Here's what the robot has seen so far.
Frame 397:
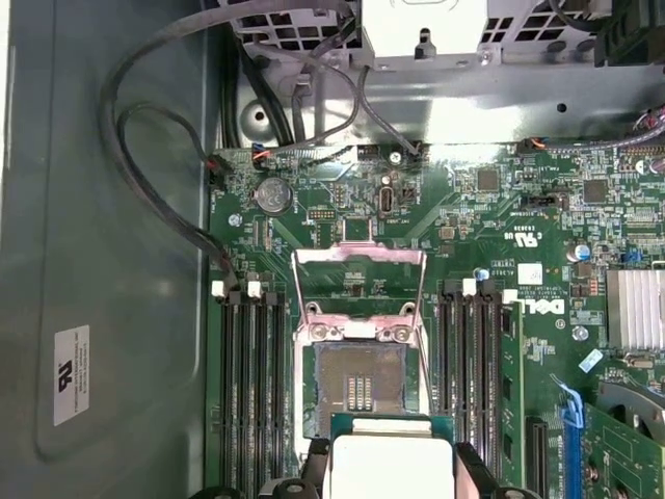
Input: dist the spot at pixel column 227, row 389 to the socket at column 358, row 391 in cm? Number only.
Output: 7.6
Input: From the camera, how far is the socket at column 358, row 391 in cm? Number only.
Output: 23.2
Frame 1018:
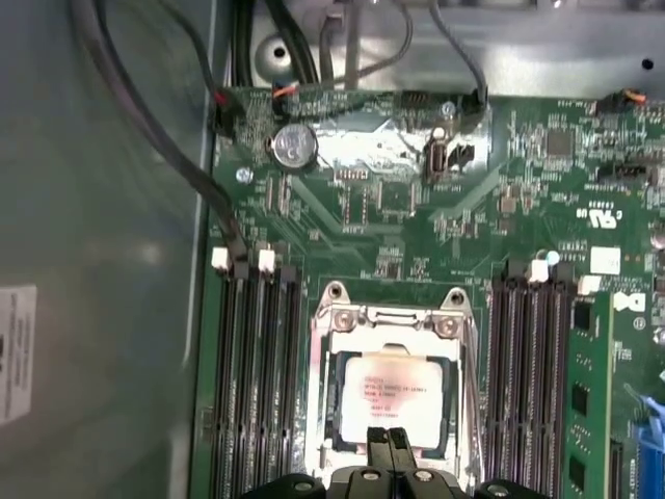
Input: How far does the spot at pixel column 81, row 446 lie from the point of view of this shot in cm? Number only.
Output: 11.7
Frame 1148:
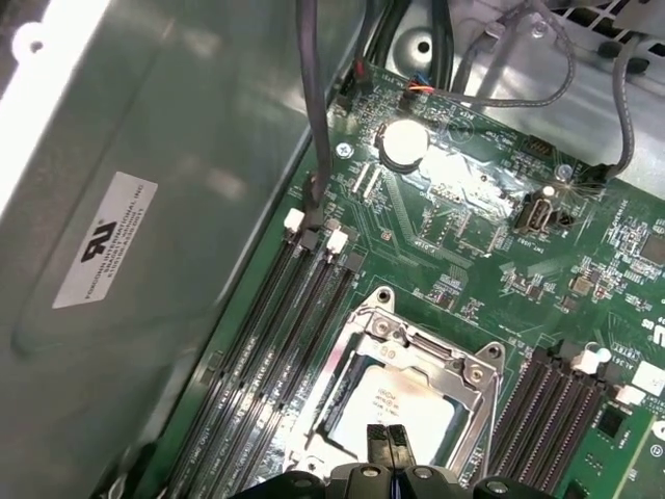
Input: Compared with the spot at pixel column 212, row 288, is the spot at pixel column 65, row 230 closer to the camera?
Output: Yes.
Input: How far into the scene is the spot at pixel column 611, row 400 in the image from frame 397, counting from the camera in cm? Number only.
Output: 19.3
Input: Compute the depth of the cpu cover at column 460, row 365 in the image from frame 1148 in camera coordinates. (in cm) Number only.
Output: 18.4
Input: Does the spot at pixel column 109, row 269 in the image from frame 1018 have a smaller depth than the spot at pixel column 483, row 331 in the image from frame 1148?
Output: Yes.
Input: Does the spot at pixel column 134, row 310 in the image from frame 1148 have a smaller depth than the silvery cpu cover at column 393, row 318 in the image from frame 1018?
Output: Yes.
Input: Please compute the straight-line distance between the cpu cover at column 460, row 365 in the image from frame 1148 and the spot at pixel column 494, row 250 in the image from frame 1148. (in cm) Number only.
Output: 5.4
